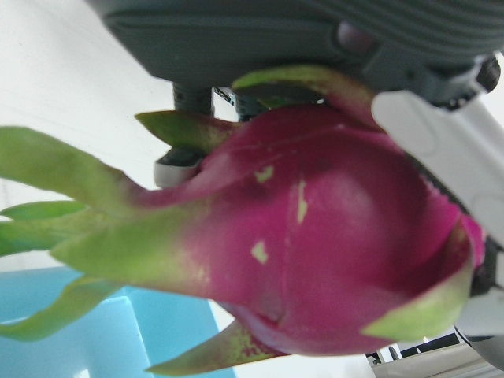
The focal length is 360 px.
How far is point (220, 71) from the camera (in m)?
0.099
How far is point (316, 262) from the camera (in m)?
0.094
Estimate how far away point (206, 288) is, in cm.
10.0
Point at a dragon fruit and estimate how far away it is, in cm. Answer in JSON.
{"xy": [307, 224], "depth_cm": 9.4}
